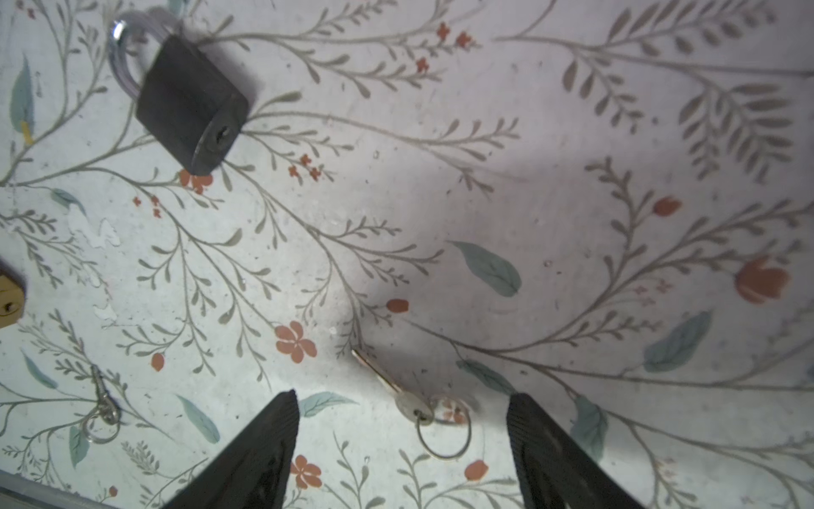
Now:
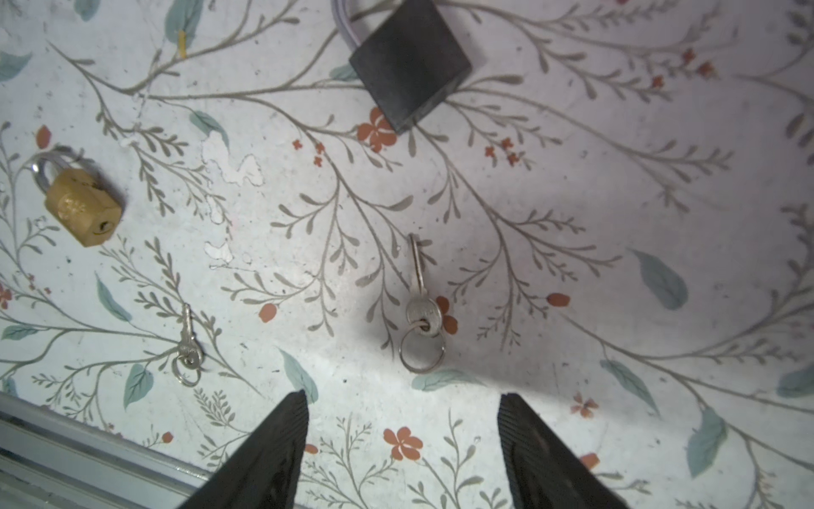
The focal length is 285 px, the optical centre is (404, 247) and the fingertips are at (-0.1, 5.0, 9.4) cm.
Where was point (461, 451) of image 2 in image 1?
[356, 473]
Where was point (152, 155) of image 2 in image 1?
[32, 235]
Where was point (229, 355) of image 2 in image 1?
[139, 407]
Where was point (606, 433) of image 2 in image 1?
[485, 437]
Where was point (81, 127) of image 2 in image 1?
out of view
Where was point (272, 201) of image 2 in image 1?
[132, 258]
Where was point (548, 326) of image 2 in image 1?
[396, 334]
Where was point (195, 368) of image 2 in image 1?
[114, 423]
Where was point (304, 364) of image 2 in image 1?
[200, 406]
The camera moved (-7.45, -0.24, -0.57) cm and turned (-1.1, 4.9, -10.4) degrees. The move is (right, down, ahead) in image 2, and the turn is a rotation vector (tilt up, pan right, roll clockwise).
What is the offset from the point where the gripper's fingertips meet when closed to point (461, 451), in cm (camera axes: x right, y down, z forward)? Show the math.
In image 1: (356, 473)
Lens distortion: small
Corrected for the turn = (356, 473) rotated by (1.1, -4.9, 10.4) degrees = (291, 455)
Disparity in x = 291 − 461 = -170 px
Pixels from centre = 291 − 404 = -113 px
Depth = (focal length × move right − pixels from centre × move ahead) ÷ disparity = (285 × (-7.45) − (-113) × (-0.57)) ÷ (-170) = (-2123.25 − 64.41) ÷ (-170) = -2187.66 ÷ (-170) = 12.9 cm
Right of the camera ≈ 2.5 cm
Down from the camera ≈ 8.7 cm
Offset = (right, down, depth) − fingertips = (2.5, 8.7, 12.9) − (-0.1, 5.0, 9.4) = (2.6, 3.7, 3.5) cm
Is that point where the fingertips would close? no
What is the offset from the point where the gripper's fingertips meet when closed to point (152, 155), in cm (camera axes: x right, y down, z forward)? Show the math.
In image 1: (32, 235)
Lens distortion: small
Corrected for the turn = (32, 235) rotated by (1.1, -4.9, 10.4) degrees = (-33, 149)
Disparity in x = -33 − 152 = -185 px
Pixels from centre = -33 − 404 = -437 px
Depth = (focal length × move right − pixels from centre × move ahead) ÷ disparity = (285 × (-7.45) − (-437) × (-0.57)) ÷ (-185) = (-2123.25 − 249.09) ÷ (-185) = -2372.34 ÷ (-185) = 12.8 cm
Right of the camera ≈ -11.4 cm
Down from the camera ≈ -3.9 cm
Offset = (right, down, depth) − fingertips = (-11.4, -3.9, 12.8) − (-0.1, 5.0, 9.4) = (-11.3, -8.9, 3.4) cm
Is that point where the fingertips would close? no
